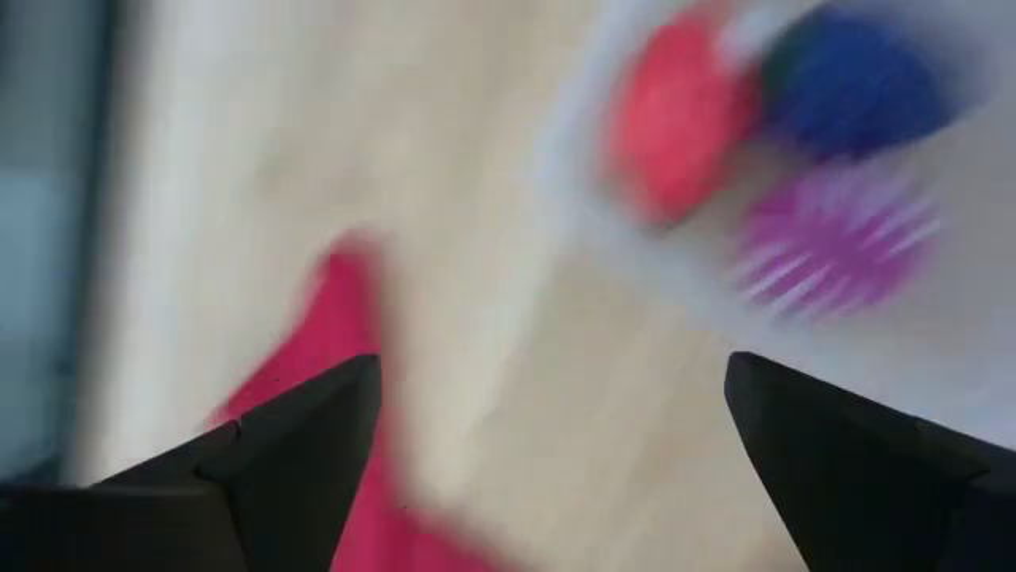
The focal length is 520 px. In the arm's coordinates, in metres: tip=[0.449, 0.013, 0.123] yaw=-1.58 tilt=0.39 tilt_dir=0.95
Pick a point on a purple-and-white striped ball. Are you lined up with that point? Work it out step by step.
Purple-and-white striped ball: pixel (842, 229)
Going straight down, the gripper lands at: (627, 297)
Offset right in the picture ≈ 0.073 m
Offset up in the picture ≈ 0.031 m
Picture right, in the arm's axes = (cos(yaw), sin(yaw)) = (cos(-1.58), sin(-1.58)) = (-0.009, -1.000)
Picture up, in the arm's axes = (-sin(yaw), cos(yaw)) = (1.000, -0.009)
Move = offset right × picture right + offset up × picture up = 0.073 × (-0.009, -1.000) + 0.031 × (1.000, -0.009) = (0.030, -0.073) m
New position = tip + move = (0.449, 0.013) + (0.030, -0.073) = (0.479, -0.060) m
Distance to move = √(0.030² + (-0.073)²) = 0.079 m
Lined up (within 0.02 m)? 0.079 ≥ 0.02, so no
